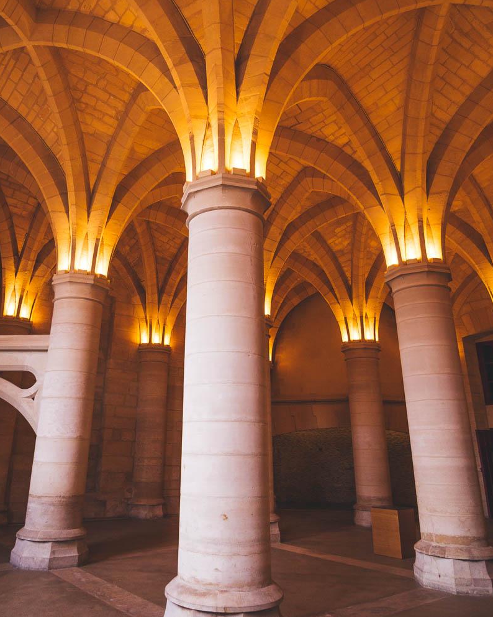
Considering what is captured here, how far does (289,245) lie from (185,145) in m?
8.12

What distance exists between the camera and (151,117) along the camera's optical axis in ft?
32.5

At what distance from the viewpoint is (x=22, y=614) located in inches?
229

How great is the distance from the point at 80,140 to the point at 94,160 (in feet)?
1.59

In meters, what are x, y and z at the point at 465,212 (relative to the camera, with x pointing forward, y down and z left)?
(13.34, -2.50, -5.63)

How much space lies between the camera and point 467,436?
7.92 meters

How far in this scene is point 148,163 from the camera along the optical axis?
34.5ft

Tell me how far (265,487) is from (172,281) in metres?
11.5

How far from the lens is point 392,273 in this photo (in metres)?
8.89

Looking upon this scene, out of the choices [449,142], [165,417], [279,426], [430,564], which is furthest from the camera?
[279,426]

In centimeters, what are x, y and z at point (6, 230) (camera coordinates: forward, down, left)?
(1312, -208, 639)

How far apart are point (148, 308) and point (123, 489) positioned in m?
5.42

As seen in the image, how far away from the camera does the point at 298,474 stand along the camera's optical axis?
802 inches

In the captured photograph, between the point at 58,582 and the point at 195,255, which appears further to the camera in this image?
the point at 58,582

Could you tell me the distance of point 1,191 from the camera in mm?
12790

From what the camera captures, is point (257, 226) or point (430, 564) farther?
point (430, 564)

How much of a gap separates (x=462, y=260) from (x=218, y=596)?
14.8 metres

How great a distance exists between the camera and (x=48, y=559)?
8002 millimetres

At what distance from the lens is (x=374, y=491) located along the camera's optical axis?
13.8m

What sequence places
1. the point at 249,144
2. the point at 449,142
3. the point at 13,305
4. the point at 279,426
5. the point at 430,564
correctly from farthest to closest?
the point at 279,426 > the point at 13,305 > the point at 449,142 > the point at 430,564 > the point at 249,144

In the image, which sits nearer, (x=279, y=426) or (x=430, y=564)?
(x=430, y=564)

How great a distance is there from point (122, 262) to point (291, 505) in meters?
11.3

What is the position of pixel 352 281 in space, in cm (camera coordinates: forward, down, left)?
(1598, -86, -327)
